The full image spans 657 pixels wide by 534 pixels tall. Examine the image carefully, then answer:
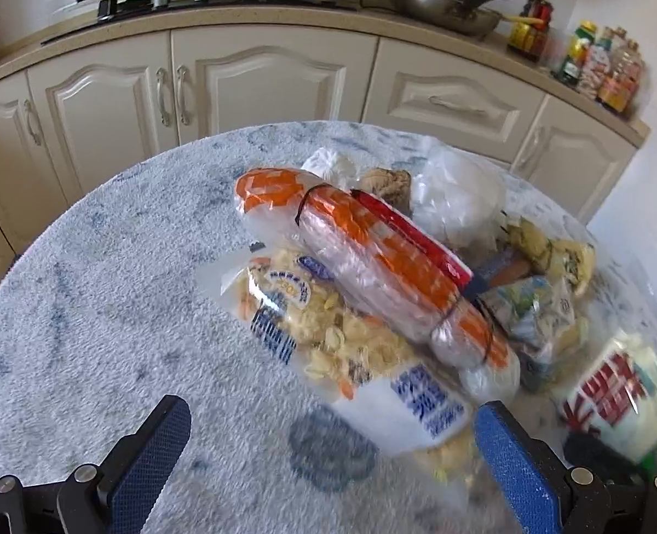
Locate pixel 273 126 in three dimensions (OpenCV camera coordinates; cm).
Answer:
(-5.2, -13.5, 30.6)

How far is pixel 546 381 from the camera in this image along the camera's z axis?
155 mm

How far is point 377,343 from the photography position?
0.430ft

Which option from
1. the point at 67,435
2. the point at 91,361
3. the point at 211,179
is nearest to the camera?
the point at 67,435

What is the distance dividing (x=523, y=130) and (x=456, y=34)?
0.914ft

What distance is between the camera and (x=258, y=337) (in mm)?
162

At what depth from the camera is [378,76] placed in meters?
0.605

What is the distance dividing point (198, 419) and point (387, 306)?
0.094m

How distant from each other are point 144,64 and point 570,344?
30.93 inches

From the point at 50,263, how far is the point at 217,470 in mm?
173

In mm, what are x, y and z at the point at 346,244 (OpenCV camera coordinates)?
(7, -9, 141)

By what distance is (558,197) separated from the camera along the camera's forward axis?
0.824m

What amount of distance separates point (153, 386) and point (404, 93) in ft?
2.265

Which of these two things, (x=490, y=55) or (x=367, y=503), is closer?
(x=367, y=503)

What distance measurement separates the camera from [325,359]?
0.430 feet

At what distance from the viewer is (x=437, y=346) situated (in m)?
0.130

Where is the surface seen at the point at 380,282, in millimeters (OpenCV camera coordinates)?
(21, 6, 137)

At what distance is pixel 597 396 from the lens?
12.0cm

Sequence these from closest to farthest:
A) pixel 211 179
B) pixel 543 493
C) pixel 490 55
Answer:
pixel 543 493, pixel 211 179, pixel 490 55

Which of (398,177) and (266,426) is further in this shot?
(398,177)

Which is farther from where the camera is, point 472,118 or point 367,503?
point 472,118

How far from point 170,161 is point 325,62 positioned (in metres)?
0.467

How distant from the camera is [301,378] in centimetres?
14.7
